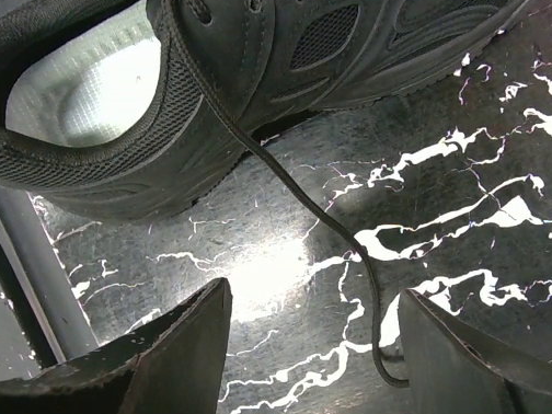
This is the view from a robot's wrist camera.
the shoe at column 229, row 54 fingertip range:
3.3 inches
